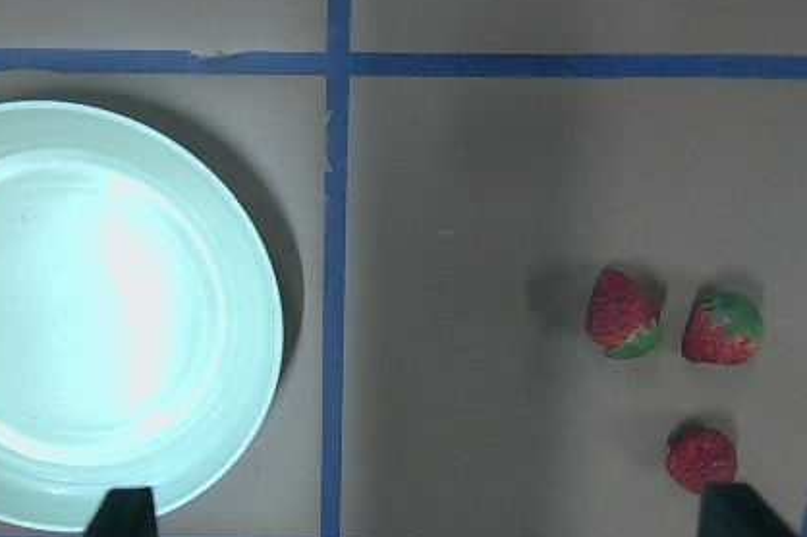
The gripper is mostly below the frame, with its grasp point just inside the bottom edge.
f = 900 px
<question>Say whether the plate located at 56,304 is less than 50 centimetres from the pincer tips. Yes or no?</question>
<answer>yes</answer>
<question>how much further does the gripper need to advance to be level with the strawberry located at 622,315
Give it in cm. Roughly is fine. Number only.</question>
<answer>23</answer>
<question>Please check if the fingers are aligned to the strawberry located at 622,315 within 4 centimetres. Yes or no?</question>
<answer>no</answer>
